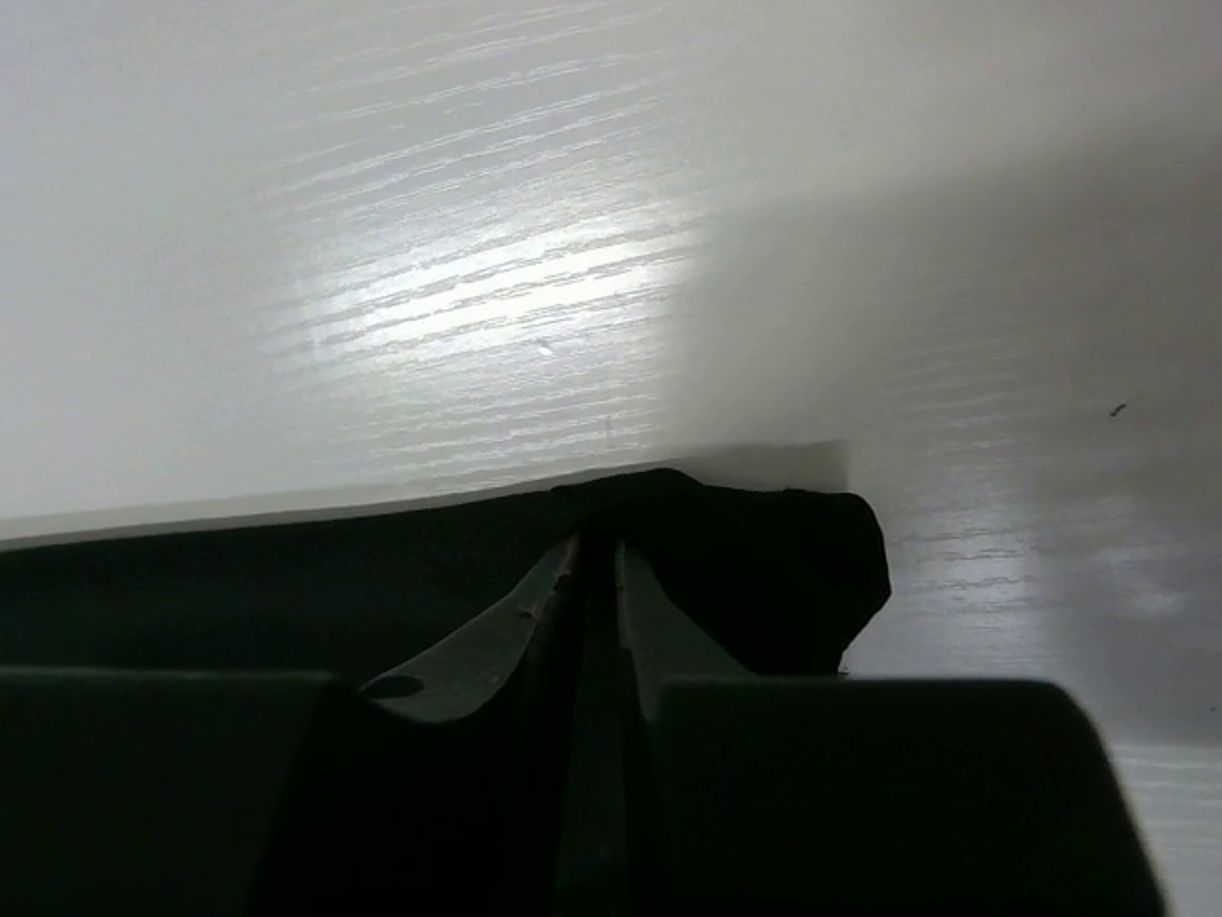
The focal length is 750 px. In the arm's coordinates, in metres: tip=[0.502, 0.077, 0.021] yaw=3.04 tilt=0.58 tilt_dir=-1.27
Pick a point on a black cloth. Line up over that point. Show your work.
Black cloth: at (778, 572)
Going straight down, the gripper lands at: (606, 536)
Error right in the image ≈ 0.035 m
Error up in the image ≈ 0.002 m
Image right, in the arm's axes = (cos(yaw), sin(yaw)) = (cos(3.04), sin(3.04)) = (-0.995, 0.101)
Image up, in the arm's axes = (-sin(yaw), cos(yaw)) = (-0.101, -0.995)
Move = error right * image right + error up * image up = 0.035 * (-0.995, 0.101) + 0.002 * (-0.101, -0.995) = (-0.035, 0.002) m
Target = tip + move = (0.502, 0.077) + (-0.035, 0.002) = (0.467, 0.079) m
Length of the move = sqrt((-0.035)^2 + 0.002^2) = 0.035 m
Lined up before moving (within 0.02 m)? 0.035 >= 0.02, so no
